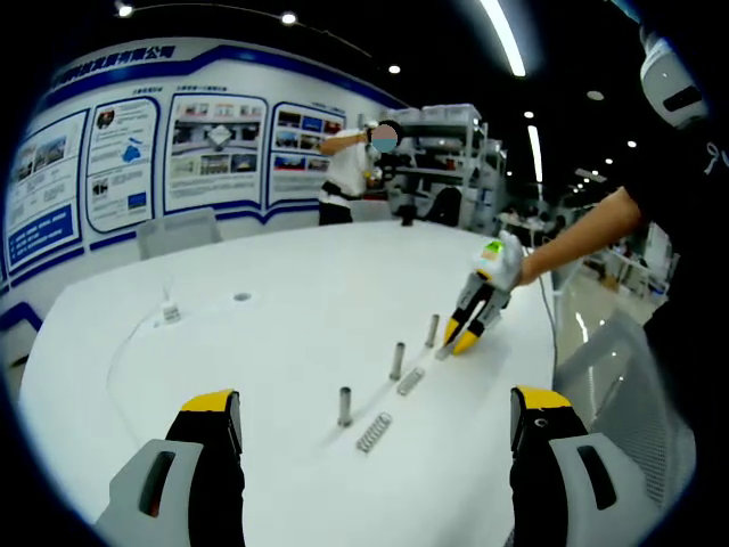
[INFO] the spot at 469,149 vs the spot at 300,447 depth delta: 5 feet
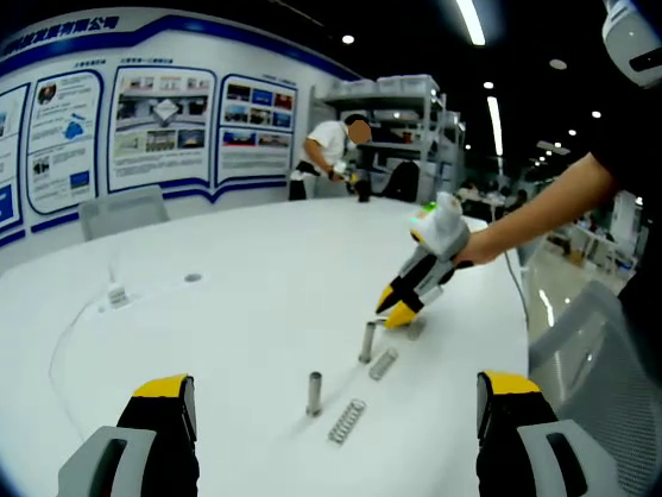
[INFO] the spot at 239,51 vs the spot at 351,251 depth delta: 4 feet
